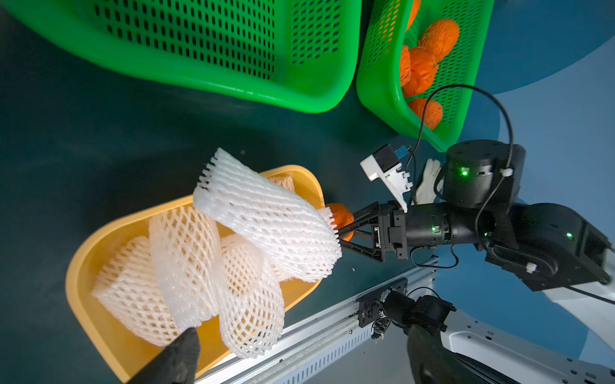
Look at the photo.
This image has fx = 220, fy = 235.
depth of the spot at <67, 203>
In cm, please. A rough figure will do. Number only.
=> 19
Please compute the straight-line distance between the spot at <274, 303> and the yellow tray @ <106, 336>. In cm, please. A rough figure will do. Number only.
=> 13
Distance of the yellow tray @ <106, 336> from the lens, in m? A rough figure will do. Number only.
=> 0.17
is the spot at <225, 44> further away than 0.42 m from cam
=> No
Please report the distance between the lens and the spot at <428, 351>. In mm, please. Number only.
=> 77
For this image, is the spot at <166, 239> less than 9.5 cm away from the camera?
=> No
